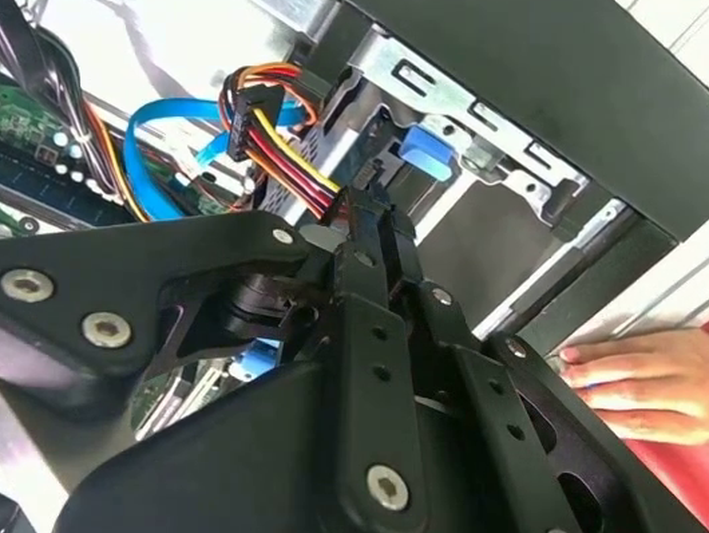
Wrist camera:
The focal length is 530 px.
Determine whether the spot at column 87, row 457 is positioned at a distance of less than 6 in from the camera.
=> Yep
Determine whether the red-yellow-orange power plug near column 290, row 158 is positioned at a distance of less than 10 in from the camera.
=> Yep
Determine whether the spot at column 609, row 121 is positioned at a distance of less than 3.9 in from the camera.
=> Nope
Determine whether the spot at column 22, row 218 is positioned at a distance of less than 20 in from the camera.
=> Yep
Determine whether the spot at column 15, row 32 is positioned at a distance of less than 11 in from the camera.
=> Yep
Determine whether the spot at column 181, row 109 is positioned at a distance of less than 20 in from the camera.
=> Yep
